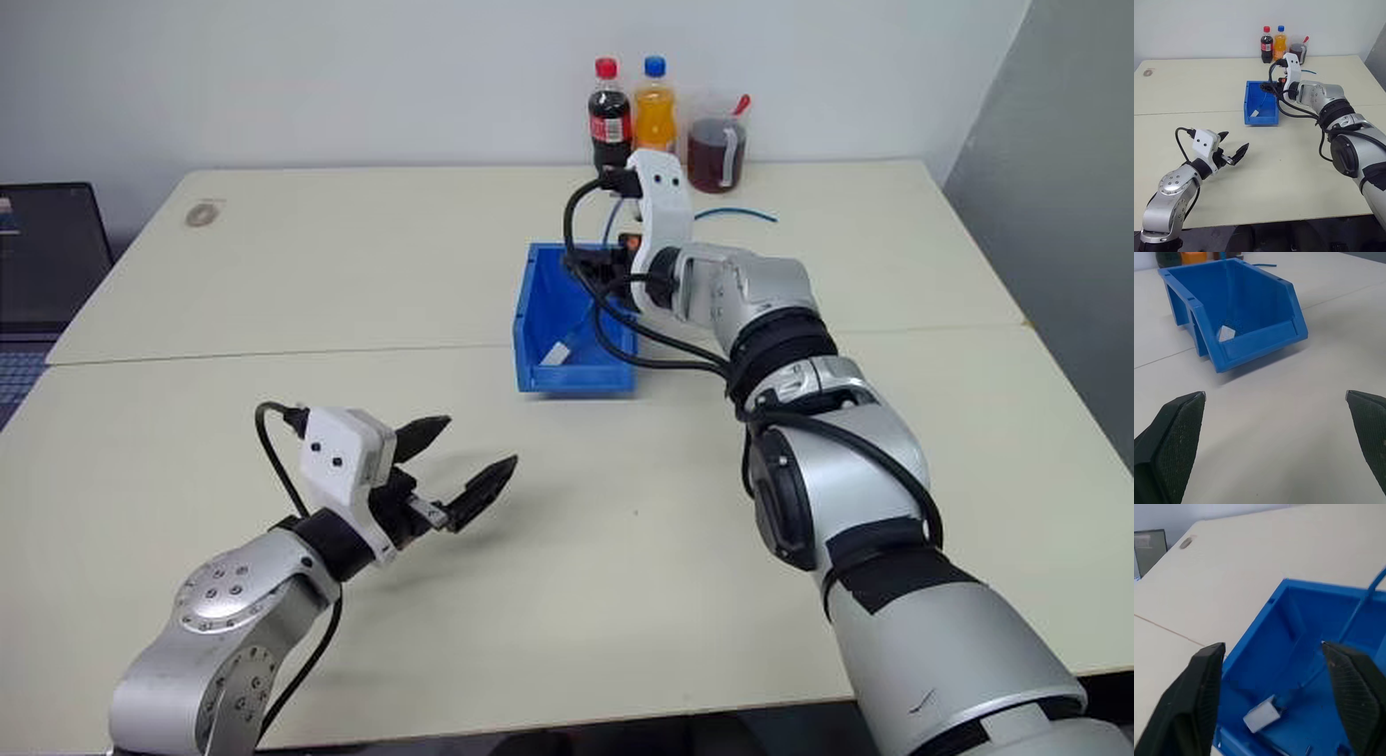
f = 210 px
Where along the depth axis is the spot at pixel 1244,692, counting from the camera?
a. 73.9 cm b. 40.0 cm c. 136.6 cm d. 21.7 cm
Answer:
d. 21.7 cm
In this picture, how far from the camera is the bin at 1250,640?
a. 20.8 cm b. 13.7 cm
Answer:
a. 20.8 cm
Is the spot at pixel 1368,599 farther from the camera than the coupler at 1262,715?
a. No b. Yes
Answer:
a. No
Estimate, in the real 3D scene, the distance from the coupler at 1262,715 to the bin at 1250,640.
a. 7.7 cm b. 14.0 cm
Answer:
a. 7.7 cm
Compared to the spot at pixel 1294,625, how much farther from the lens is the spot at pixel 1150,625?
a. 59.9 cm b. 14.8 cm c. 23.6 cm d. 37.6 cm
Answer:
c. 23.6 cm
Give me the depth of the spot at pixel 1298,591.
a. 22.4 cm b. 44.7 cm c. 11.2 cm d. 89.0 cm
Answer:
a. 22.4 cm
